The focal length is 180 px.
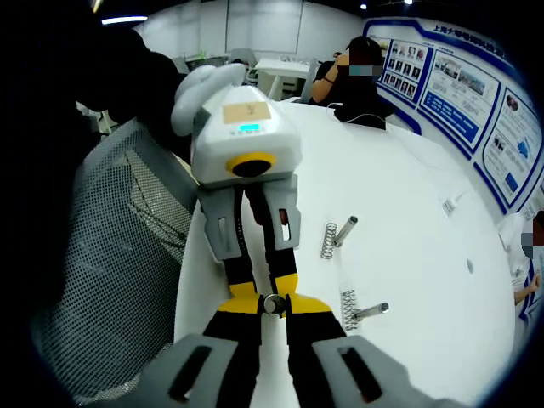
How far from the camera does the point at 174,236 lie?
23.5cm

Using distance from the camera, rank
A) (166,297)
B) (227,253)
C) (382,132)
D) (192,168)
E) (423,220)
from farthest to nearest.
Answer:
(382,132), (423,220), (166,297), (227,253), (192,168)

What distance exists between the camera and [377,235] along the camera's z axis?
256mm

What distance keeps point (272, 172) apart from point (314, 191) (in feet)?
0.617

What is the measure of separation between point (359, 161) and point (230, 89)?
14.67 inches

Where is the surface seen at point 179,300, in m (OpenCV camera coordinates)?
(-0.114, 0.107, 0.173)

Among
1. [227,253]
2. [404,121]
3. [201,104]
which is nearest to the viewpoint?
[201,104]

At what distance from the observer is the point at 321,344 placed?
0.052 metres

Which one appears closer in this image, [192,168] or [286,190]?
[192,168]

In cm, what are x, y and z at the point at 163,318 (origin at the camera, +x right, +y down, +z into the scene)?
(-14.4, 14.0, 16.8)

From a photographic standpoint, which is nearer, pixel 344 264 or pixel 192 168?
pixel 192 168

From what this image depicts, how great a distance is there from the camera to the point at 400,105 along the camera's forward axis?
80.15 inches

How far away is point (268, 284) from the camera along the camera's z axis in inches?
7.85

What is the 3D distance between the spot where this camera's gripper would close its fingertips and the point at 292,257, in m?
0.031

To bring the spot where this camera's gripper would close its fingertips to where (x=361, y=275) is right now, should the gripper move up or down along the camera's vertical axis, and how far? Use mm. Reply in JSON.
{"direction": "down", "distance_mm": 27}

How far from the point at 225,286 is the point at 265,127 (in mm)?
179

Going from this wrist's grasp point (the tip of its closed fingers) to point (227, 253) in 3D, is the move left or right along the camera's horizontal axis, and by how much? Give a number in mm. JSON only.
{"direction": "left", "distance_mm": 41}

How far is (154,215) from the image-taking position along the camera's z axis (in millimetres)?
203

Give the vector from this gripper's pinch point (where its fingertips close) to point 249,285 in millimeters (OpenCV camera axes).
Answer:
(-25, -1, 10)

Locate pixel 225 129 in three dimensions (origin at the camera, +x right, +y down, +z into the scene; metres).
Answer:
(-0.024, -0.039, 0.079)

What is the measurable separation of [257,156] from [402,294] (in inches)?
10.52

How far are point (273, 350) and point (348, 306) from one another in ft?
0.343

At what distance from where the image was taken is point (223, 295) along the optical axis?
0.185 meters

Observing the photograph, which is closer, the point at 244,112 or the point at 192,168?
the point at 244,112

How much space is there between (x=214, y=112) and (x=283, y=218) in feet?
0.317

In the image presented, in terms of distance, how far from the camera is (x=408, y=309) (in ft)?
0.578

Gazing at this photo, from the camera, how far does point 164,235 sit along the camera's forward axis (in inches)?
8.48
